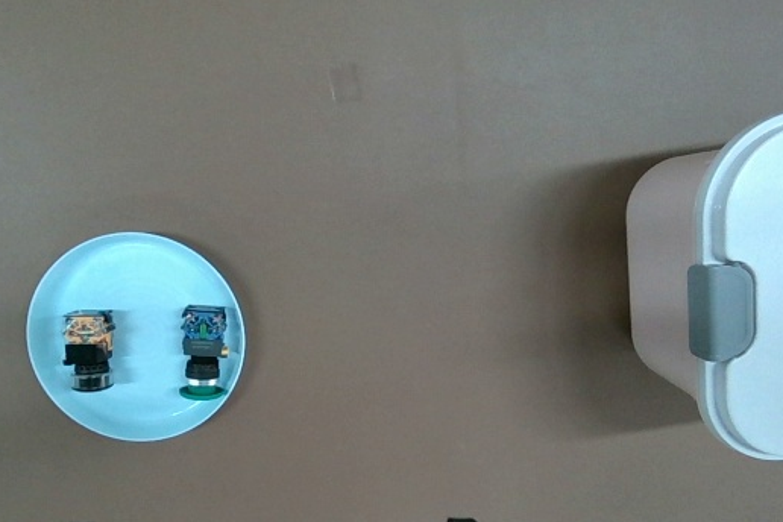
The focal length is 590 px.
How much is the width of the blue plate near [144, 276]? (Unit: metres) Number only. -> 0.184
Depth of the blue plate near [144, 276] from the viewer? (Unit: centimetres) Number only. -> 50.8
